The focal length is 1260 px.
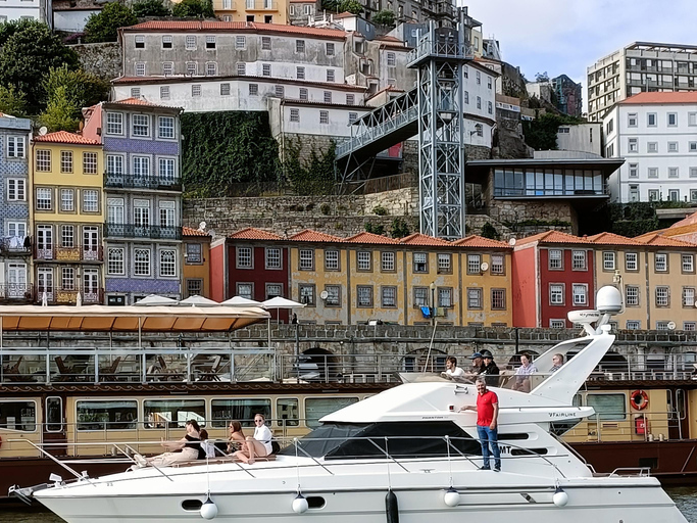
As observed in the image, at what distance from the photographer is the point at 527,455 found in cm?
1974

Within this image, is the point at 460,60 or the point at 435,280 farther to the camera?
the point at 460,60

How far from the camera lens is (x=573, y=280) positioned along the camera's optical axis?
58.7 meters

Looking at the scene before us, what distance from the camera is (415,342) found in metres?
50.9

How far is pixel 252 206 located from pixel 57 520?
162 ft

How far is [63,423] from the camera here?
26.4 meters

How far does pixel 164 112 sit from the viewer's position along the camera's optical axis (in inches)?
2153

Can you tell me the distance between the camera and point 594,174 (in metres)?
76.1

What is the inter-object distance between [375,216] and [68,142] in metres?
24.5

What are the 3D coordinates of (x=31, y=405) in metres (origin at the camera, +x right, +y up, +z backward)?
(-6.85, -3.09, -27.09)

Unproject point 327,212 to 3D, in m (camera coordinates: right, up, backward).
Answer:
(-1.26, 2.84, -73.69)

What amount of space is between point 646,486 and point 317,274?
37.4 meters

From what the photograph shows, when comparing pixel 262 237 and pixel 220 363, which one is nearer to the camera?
pixel 220 363

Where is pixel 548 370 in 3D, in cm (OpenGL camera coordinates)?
(349, -190, -2194)

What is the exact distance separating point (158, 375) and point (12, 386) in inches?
134

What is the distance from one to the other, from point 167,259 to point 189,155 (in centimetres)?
2547

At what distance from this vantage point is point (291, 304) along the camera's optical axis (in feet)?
132

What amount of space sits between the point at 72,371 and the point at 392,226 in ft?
138

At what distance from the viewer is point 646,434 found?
29446mm

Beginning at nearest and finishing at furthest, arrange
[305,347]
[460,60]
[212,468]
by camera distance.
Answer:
[212,468]
[305,347]
[460,60]

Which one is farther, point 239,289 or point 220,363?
point 239,289

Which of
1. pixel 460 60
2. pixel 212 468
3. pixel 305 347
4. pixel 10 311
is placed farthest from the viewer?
pixel 460 60

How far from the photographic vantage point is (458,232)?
68382 mm
